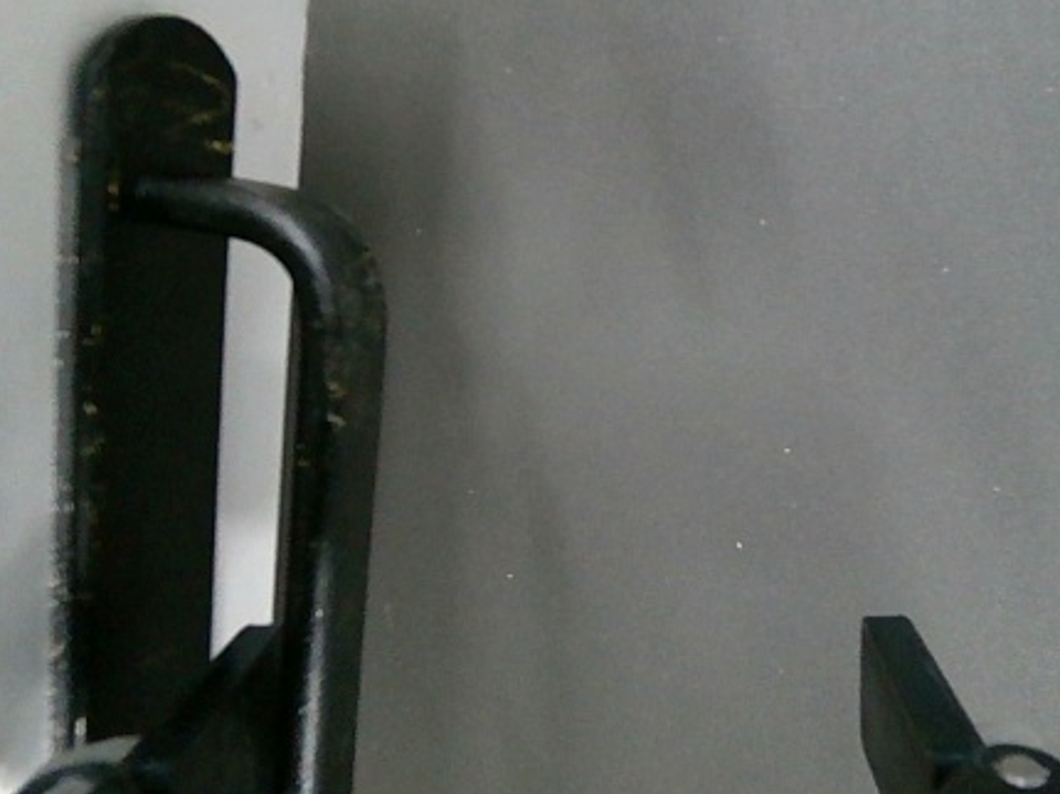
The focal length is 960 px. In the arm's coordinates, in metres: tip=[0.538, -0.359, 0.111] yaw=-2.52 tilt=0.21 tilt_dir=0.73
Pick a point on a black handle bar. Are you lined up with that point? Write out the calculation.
Black handle bar: pixel (331, 459)
Going straight down, the gripper lands at: (698, 486)
Gap right in the image ≈ -0.022 m
Gap up in the image ≈ 0.049 m
Image right, in the arm's axes = (cos(yaw), sin(yaw)) = (cos(-2.52), sin(-2.52)) = (-0.813, -0.582)
Image up, in the arm's axes = (-sin(yaw), cos(yaw)) = (0.582, -0.813)
Move = gap right * image right + gap up * image up = -0.022 * (-0.813, -0.582) + 0.049 * (0.582, -0.813) = (0.046, -0.027) m
Goal = tip + move = (0.538, -0.359) + (0.046, -0.027) = (0.584, -0.386) m
Distance to move = sqrt(0.046^2 + (-0.027)^2) = 0.053 m
Lined up (within 0.02 m)? 0.053 >= 0.02, so no
